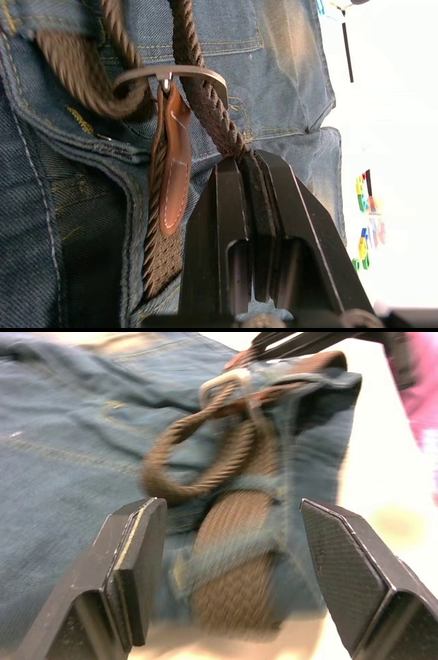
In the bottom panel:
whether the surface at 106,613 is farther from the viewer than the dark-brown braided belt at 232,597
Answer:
No
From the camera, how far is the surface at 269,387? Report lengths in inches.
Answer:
Around 6.9 inches
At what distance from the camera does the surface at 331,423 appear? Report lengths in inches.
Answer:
Around 8.4 inches
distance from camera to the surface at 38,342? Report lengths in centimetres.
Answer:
Around 29.9 centimetres
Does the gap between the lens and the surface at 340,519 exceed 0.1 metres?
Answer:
No
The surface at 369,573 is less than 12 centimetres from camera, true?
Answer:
Yes
